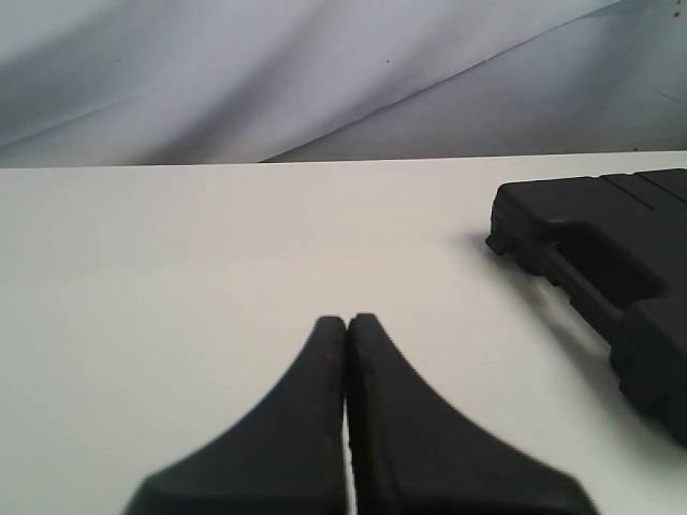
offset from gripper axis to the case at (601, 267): 20.5 centimeters to the right, 10.2 centimeters down.
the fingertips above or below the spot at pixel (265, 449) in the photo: Above.
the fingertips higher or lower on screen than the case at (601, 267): Lower.
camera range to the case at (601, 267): 42.4 centimeters.
